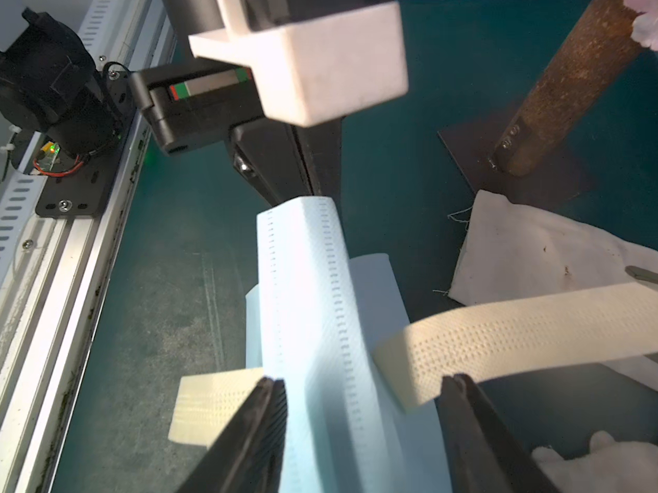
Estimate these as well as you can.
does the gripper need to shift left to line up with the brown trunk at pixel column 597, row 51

no

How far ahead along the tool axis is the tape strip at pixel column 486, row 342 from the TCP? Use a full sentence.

Depth-wise, along the approach, the tape strip at pixel column 486, row 342 lies in front of the fingers by 27 mm.

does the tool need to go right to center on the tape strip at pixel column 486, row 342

yes

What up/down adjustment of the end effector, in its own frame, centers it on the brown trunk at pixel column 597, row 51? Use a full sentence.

According to the wrist camera, the brown trunk at pixel column 597, row 51 sits relative to the claw's center line at 62 mm up.

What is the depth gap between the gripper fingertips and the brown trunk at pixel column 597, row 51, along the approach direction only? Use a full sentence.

The fingertips would come level with the brown trunk at pixel column 597, row 51 after a forward move of 230 mm.

